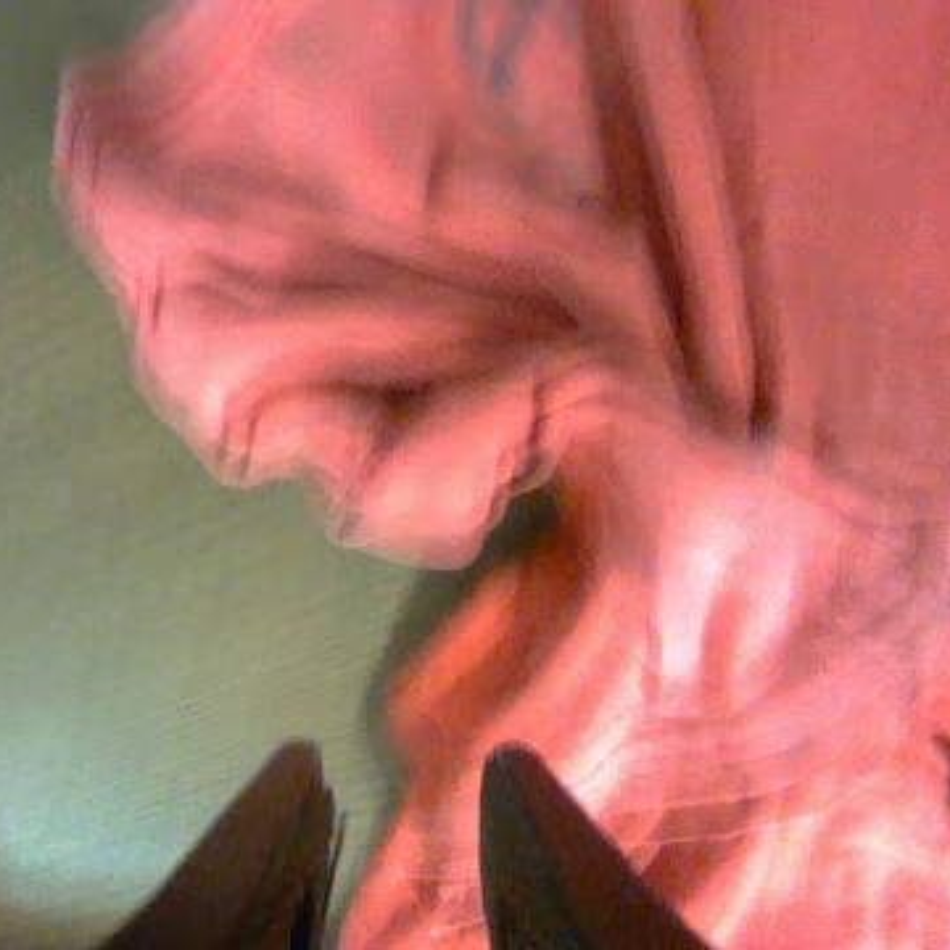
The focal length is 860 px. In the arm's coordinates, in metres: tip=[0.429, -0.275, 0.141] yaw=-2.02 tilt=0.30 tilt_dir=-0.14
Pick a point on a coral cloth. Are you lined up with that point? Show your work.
Coral cloth: pixel (700, 262)
Where the gripper would land: (448, 555)
Gap right in the picture ≈ 0.057 m
Gap up in the picture ≈ 0.069 m
Picture right, in the arm's axes = (cos(yaw), sin(yaw)) = (cos(-2.02), sin(-2.02)) = (-0.434, -0.901)
Picture up, in the arm's axes = (-sin(yaw), cos(yaw)) = (0.901, -0.434)
Move = gap right · picture right + gap up · picture up = 0.057 · (-0.434, -0.901) + 0.069 · (0.901, -0.434) = (0.037, -0.081) m
Goal = tip + move = (0.429, -0.275) + (0.037, -0.081) = (0.466, -0.356) m
Distance to move = √(0.037² + (-0.081)²) = 0.089 m
Lined up (within 0.02 m)? 0.089 ≥ 0.02, so no
